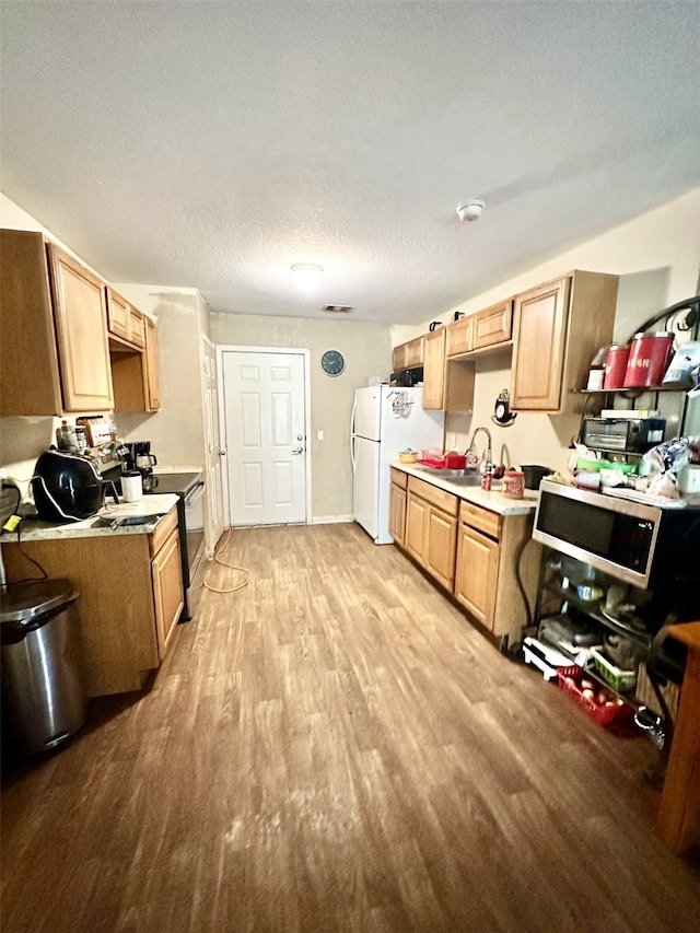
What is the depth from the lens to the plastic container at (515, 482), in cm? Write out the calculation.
Edges: (513, 469), (513, 498)
Real size across the view ≈ 18.3 cm
Size in the image = 498 - 469 = 29 px
Focal length ≈ 370 px
Distance from the camera = focal length * real size / size in the image = 370 * 18.3 / 29 = 233.5 cm
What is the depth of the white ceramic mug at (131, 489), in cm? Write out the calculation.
Edges: (131, 470), (131, 503)
Real size across the view ≈ 19.2 cm
Size in the image = 503 - 470 = 33 px
Distance from the camera = focal length * real size / size in the image = 370 * 19.2 / 33 = 215.3 cm
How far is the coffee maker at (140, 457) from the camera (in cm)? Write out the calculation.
Edges: (143, 441), (143, 478)
Real size across the view ≈ 28.7 cm
Size in the image = 478 - 441 = 37 px
Distance from the camera = focal length * real size / size in the image = 370 * 28.7 / 37 = 287.0 cm
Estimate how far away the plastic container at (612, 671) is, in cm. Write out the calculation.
Edges: (590, 657), (635, 687)
Real size across the view ≈ 25.9 cm
Size in the image = sqrt((635 - 590)^2 + (687 - 657)^2) = 54 px
Distance from the camera = focal length * real size / size in the image = 370 * 25.9 / 54 = 177.5 cm
